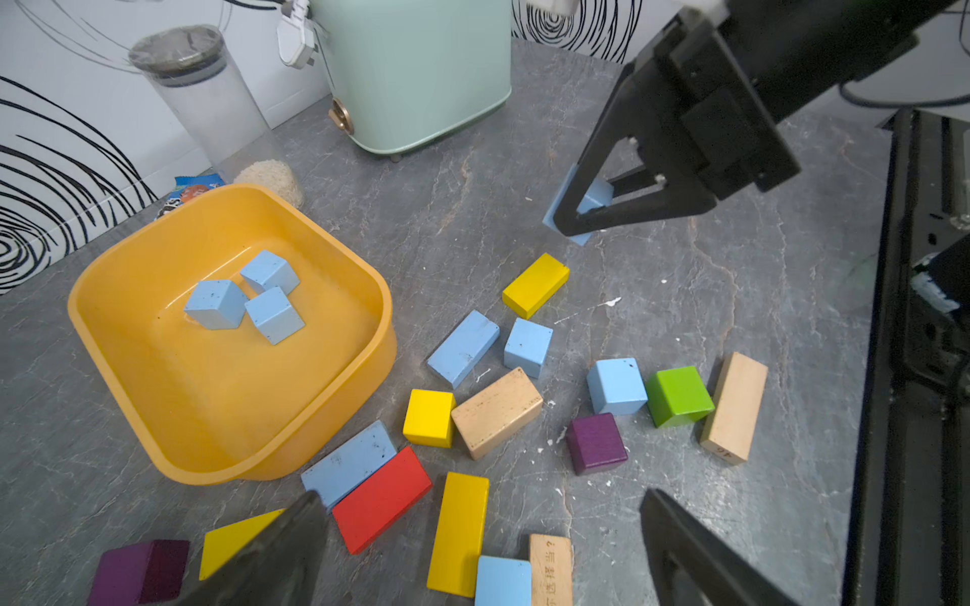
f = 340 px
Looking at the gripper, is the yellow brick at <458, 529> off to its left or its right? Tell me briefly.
Left, that's it.
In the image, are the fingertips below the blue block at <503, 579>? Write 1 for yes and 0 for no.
0.
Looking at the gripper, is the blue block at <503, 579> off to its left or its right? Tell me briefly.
Right, that's it.
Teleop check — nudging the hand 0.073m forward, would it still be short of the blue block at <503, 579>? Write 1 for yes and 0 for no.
0
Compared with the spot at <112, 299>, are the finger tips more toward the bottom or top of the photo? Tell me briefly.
The finger tips are nearer the bottom of the photo than the spot at <112, 299>.
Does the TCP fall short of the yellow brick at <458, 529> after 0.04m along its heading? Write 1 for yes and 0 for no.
1
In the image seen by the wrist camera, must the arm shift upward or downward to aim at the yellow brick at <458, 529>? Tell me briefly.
Needs to go down.
